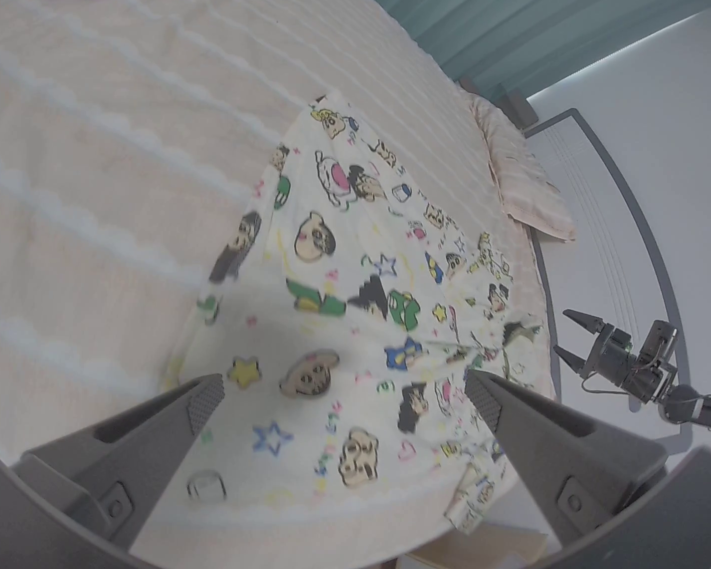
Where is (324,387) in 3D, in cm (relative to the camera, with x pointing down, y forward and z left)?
(7.7, 18.9, 2.2)

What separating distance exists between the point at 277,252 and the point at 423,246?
0.20 meters

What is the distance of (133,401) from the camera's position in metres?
0.11

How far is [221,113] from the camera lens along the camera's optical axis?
0.18 m

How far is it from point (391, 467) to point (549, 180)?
1.14 meters

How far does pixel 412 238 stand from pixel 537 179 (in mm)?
805

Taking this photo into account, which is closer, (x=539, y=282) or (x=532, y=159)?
(x=539, y=282)

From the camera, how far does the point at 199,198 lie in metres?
0.16

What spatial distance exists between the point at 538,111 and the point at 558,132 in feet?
0.83

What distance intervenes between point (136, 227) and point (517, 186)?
920mm

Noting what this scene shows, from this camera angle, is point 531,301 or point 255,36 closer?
point 255,36

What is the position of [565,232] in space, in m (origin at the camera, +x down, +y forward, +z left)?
(-0.171, 0.806, -0.796)

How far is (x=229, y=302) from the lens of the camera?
15.9cm

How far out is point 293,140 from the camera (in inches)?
8.76

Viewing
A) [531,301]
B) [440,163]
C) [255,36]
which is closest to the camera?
[255,36]

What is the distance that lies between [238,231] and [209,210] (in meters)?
0.03

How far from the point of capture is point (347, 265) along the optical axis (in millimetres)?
235

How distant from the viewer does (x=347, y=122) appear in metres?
0.28

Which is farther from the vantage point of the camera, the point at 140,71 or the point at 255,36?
the point at 255,36

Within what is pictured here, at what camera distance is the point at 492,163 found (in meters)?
0.76

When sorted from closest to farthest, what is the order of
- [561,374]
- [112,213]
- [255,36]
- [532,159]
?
1. [112,213]
2. [255,36]
3. [561,374]
4. [532,159]

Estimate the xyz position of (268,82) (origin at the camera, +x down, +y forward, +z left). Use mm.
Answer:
(-218, 219, 94)

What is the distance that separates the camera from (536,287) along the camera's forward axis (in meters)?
0.80
